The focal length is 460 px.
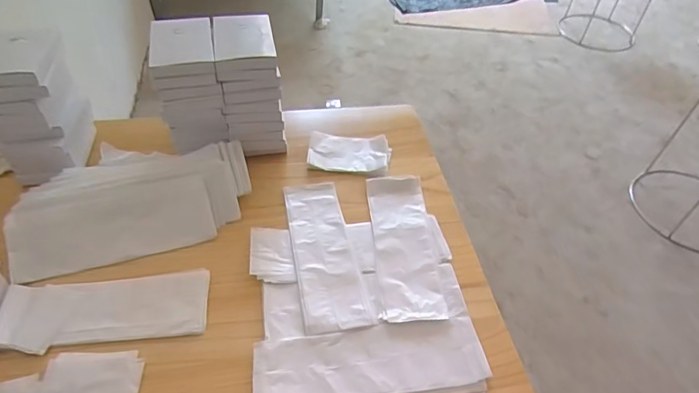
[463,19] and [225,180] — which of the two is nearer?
[225,180]

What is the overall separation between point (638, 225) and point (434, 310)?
38.92 inches

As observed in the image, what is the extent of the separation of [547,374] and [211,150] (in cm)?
83.3

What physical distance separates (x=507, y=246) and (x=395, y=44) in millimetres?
978

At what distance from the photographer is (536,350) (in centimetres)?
101.4

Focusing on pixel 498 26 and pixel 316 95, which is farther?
pixel 498 26

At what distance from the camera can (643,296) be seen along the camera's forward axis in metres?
1.114

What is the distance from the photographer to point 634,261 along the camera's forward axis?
3.845 ft

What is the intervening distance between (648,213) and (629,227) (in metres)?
0.084

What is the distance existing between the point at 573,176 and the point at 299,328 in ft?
3.805

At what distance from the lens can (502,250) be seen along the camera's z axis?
3.935ft

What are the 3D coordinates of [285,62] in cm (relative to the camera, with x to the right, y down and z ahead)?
(-23.5, -49.0, 168.8)

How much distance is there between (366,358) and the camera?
1.727ft

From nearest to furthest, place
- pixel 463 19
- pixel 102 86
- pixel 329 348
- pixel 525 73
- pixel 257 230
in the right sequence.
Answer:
1. pixel 329 348
2. pixel 257 230
3. pixel 102 86
4. pixel 525 73
5. pixel 463 19

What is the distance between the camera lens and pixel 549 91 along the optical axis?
1656 millimetres

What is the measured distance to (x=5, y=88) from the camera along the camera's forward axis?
565 mm

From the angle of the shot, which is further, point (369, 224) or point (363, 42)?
point (363, 42)

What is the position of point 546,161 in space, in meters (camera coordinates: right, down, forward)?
(0.616, -0.108, 1.437)

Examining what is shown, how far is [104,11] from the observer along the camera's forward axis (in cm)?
137.6

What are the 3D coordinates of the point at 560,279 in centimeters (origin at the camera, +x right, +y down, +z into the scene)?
(53.0, 21.0, 115.6)

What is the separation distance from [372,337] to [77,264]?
0.381 metres

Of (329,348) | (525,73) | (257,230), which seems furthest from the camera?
(525,73)

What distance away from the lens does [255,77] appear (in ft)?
2.116
